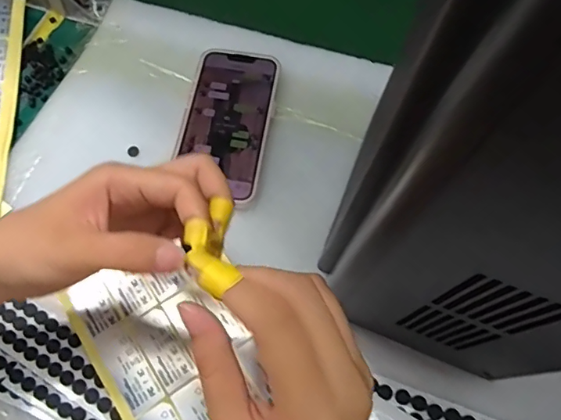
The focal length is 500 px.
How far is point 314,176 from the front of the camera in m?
0.434

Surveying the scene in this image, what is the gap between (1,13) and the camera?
1.503 feet

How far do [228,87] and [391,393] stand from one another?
0.900 feet

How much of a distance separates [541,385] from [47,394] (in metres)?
0.334

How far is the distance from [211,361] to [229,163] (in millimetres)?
225

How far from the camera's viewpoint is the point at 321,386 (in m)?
0.194

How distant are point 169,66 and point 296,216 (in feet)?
0.609

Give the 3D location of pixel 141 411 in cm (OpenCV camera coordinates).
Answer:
(-9.4, 13.4, 33.1)

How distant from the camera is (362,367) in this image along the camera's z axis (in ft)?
0.728

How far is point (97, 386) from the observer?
0.338 metres

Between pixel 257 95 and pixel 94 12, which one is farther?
pixel 94 12

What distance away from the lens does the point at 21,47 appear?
1.494ft

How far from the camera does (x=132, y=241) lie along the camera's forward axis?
22.1cm

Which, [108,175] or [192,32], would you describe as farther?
[192,32]

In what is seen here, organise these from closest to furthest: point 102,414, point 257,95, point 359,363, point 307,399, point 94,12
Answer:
point 307,399 < point 359,363 < point 102,414 < point 257,95 < point 94,12

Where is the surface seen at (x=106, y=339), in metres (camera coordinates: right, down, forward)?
(-0.123, 0.091, 0.342)

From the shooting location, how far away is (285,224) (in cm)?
42.8

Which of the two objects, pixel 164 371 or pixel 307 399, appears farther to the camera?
pixel 164 371

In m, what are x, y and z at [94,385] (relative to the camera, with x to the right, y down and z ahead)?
(-0.130, 0.122, 0.338)

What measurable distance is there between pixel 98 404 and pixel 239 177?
19.8 centimetres

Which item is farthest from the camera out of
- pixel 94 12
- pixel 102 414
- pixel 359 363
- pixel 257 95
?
pixel 94 12

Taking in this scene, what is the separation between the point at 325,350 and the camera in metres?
0.202

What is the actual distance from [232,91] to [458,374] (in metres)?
0.281
